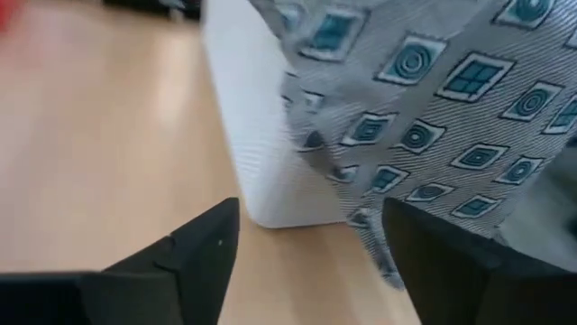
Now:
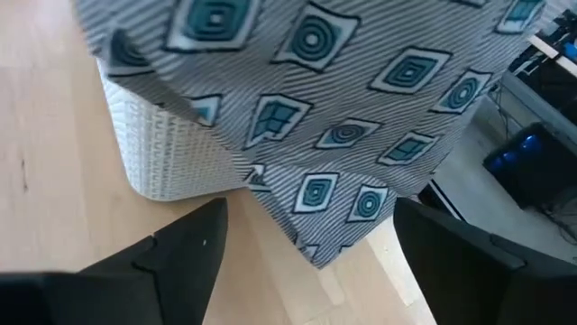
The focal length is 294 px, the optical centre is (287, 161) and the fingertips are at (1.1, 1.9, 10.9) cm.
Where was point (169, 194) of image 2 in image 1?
[275, 223]
